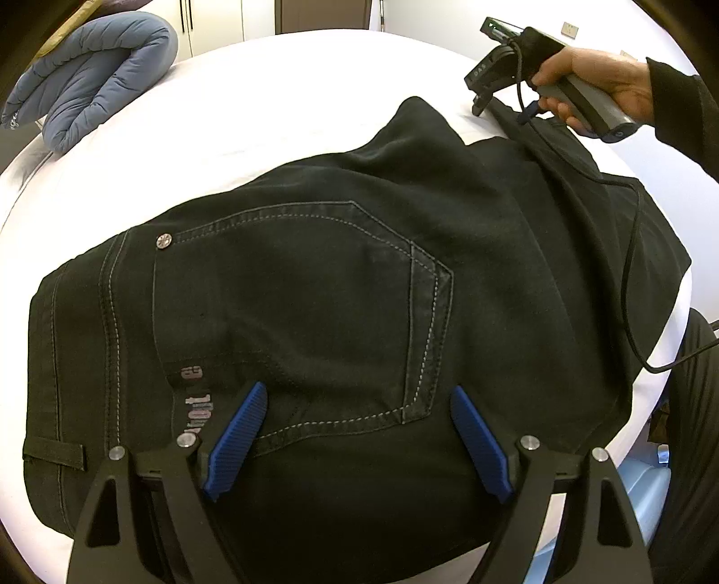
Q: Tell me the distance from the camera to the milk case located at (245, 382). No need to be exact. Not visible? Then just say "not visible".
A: not visible
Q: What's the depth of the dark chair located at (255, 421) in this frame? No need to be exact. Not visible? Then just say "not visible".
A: not visible
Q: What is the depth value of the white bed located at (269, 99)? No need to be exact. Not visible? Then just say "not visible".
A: approximately 30 centimeters
